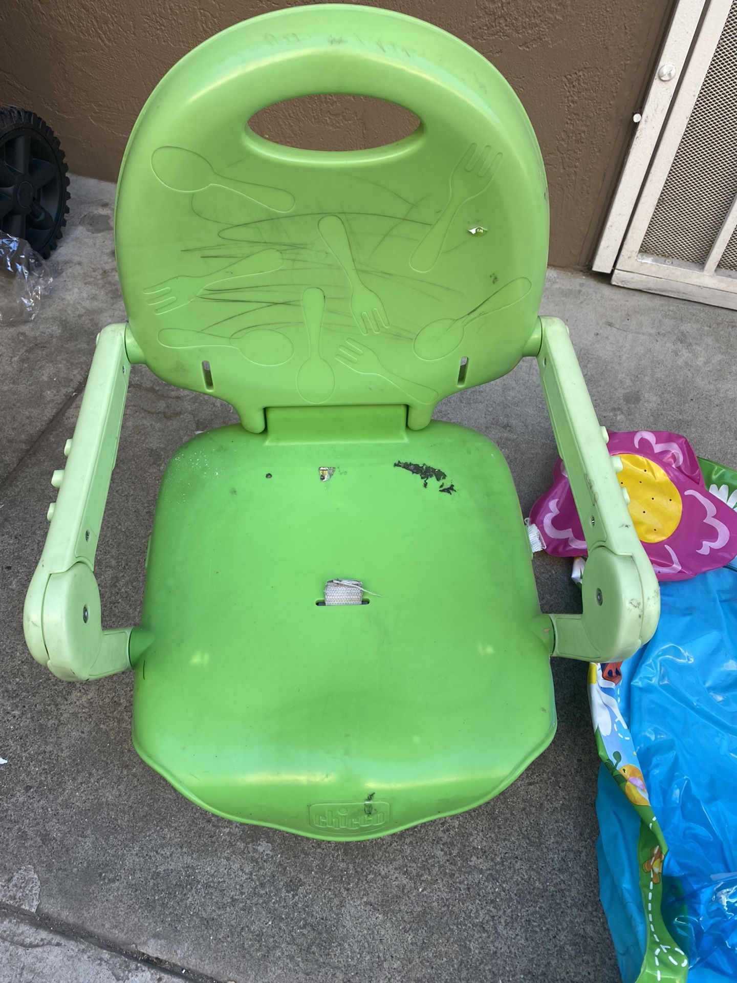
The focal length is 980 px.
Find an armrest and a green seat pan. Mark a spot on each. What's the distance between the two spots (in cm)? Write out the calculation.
Armrest: pixel (80, 531), depth ≈ 62.6 cm
Green seat pan: pixel (340, 666), depth ≈ 71.2 cm
Difference in the image plane ≈ 19.4 cm
Depth difference = 71.2 − 62.6 = 8.6 cm
Straight-line distance = √(difference in the image plane² + depth difference²) = √(19.4² + 8.6²) = 21.2 cm
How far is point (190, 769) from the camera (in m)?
0.67
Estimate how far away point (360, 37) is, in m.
0.58
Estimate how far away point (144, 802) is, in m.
0.85
